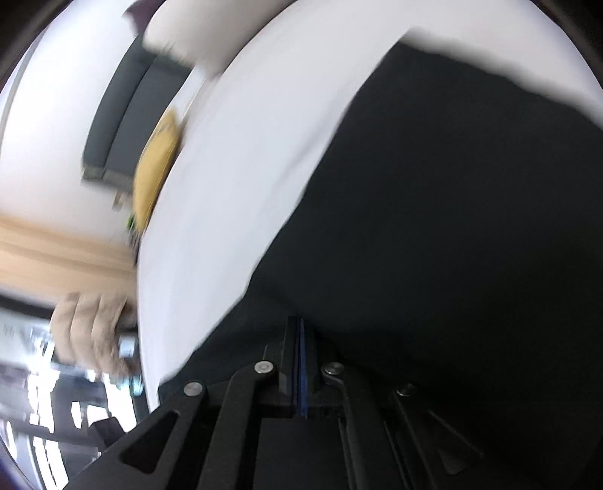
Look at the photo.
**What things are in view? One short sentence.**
A black cloth on a white bed, some pillows and cushions, a grey padded headboard, and a black gripper are in view.

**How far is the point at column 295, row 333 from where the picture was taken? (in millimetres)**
~109 millimetres

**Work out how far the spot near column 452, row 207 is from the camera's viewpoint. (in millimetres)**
~84 millimetres

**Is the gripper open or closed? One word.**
Closed

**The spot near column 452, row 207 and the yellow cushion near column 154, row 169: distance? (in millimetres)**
~873 millimetres

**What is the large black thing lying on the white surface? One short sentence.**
It is a piece of black fabric.

